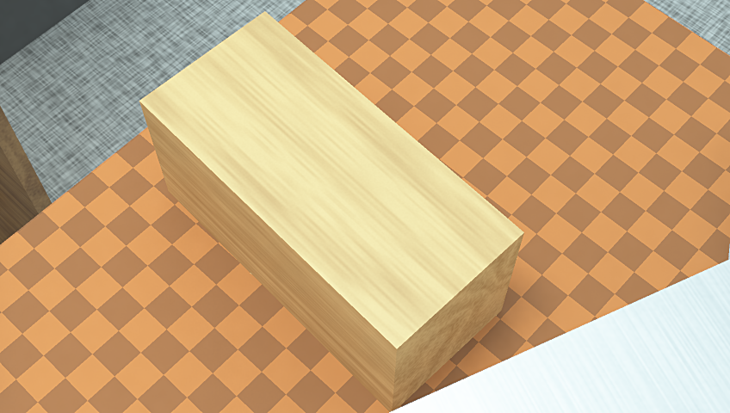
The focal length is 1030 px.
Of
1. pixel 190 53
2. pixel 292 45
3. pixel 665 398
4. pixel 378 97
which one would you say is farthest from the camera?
pixel 190 53

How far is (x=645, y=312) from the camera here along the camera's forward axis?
169 mm

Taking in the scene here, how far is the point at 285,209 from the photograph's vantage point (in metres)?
0.338

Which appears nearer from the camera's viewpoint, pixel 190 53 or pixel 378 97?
pixel 378 97

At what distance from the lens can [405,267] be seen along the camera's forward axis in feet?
1.077

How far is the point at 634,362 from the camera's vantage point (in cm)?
16.5

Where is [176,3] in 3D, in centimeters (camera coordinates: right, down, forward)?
(-30.8, -33.2, 168.5)

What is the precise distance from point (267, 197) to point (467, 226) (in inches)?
2.61

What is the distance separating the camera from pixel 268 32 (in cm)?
37.4

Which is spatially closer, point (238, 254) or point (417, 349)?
point (417, 349)

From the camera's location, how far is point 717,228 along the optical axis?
40.7 cm

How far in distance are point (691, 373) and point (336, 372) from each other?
0.735ft

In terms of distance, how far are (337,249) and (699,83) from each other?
0.652 ft

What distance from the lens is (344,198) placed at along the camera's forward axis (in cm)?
34.0

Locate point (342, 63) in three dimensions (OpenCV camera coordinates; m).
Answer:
(-0.010, -0.062, 0.446)

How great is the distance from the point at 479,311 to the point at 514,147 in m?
0.089

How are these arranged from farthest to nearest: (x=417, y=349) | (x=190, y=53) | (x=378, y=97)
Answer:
(x=190, y=53) → (x=378, y=97) → (x=417, y=349)

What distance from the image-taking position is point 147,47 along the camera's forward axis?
5.379 ft

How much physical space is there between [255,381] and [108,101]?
1283mm

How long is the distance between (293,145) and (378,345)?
7.4 cm

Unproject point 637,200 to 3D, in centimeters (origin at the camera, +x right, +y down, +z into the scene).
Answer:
(10.9, -0.2, 41.3)

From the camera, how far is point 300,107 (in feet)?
1.175
